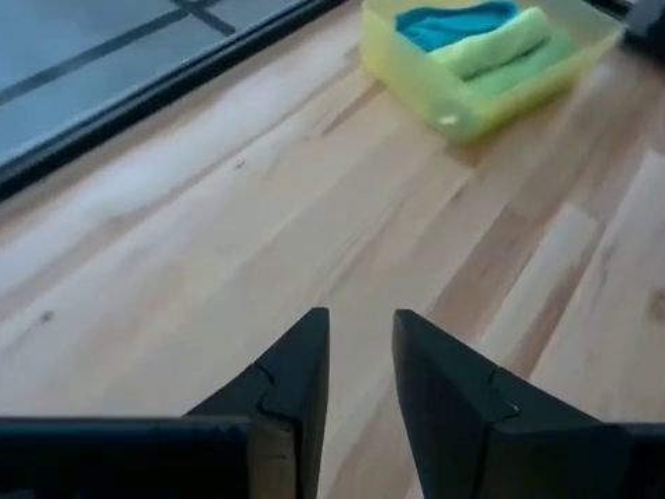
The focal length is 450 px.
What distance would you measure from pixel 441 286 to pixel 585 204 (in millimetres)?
187

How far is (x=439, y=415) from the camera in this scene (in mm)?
77

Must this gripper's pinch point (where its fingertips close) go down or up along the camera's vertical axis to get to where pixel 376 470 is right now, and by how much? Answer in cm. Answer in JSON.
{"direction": "down", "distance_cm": 12.0}

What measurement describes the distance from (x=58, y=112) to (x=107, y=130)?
147.9 centimetres

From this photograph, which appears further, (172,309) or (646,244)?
(646,244)

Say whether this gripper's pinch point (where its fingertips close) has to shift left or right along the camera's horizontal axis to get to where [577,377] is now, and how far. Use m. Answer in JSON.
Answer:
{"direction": "right", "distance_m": 0.174}

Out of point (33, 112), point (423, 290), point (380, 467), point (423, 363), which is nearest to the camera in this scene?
point (423, 363)

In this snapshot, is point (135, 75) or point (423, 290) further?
point (135, 75)

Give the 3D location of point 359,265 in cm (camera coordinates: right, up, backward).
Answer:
(2.2, -1.3, -36.6)

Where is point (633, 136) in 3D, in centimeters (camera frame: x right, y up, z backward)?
(33.8, 12.7, -50.3)

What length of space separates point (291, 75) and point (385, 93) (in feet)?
0.34

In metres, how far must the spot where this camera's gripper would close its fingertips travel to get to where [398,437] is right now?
0.21

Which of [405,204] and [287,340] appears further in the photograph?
[405,204]

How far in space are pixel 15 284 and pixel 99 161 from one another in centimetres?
12.9

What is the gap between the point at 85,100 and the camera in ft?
5.39

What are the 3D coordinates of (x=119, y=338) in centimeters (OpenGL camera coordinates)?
(-14.8, -6.2, -30.9)

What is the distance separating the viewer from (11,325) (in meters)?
0.30

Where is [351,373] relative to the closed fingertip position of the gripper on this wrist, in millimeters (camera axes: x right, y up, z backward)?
(4, -67, -206)

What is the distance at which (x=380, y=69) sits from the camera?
49.2cm

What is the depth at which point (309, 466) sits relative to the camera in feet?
0.25

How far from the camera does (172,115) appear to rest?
435 mm

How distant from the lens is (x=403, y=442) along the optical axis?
294 millimetres

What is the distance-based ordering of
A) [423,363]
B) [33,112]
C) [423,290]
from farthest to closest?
1. [33,112]
2. [423,290]
3. [423,363]

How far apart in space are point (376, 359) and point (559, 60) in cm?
39.4

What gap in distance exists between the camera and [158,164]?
0.40m

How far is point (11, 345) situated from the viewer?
0.30 metres

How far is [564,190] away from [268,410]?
45.6cm
